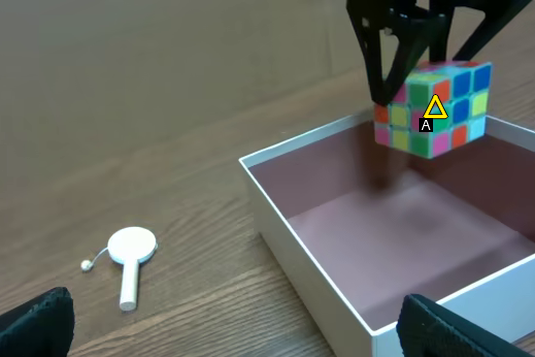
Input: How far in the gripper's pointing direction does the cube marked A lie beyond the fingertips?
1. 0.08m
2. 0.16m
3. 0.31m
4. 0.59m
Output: 2
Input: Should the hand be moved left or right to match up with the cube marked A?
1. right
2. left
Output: 1
